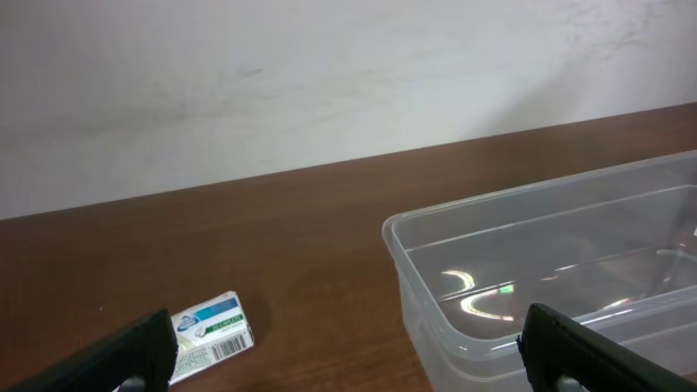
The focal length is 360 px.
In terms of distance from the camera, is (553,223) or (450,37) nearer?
(553,223)

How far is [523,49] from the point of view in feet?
1.957

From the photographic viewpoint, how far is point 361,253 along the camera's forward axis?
40.3cm

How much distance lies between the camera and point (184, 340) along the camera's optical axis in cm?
28.2

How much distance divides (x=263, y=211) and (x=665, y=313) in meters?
0.433

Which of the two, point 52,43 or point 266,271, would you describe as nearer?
point 266,271

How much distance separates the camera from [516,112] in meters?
0.645

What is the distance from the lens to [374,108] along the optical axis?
1.959 feet

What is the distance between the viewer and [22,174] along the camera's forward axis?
550 millimetres

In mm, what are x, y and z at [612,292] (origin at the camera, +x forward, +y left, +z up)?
(314, -234, -86)

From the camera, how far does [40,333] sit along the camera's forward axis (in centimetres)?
34.9

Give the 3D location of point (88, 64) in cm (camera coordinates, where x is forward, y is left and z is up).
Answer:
(50.1, 36.2, 18.2)

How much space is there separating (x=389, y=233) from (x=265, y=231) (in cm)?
23.9

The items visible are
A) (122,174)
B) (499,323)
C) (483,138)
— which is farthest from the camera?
(483,138)

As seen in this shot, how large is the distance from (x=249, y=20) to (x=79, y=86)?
25.8 cm

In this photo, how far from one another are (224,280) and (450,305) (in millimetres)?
235

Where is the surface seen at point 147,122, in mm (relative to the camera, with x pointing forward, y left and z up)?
(547, 306, 111)

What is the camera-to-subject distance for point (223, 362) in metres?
0.297

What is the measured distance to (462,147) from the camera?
2.073ft

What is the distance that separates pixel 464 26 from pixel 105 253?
60.8 cm

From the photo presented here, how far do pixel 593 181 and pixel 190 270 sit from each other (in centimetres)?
41.5

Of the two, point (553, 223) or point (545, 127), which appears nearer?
point (553, 223)

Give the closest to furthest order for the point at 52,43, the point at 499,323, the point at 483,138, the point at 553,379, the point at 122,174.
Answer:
the point at 553,379, the point at 499,323, the point at 52,43, the point at 122,174, the point at 483,138
